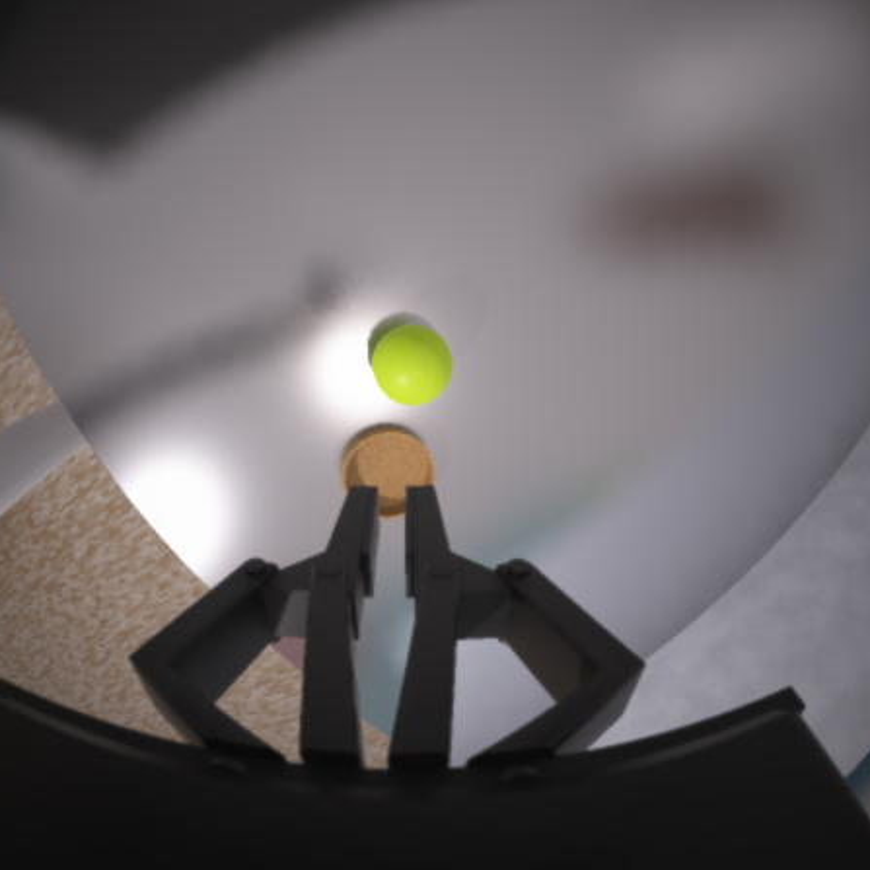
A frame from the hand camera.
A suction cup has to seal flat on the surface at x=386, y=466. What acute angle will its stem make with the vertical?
0°
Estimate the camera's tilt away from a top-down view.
23°
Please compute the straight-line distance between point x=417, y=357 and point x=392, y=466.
11cm
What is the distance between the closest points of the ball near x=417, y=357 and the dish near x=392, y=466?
3cm
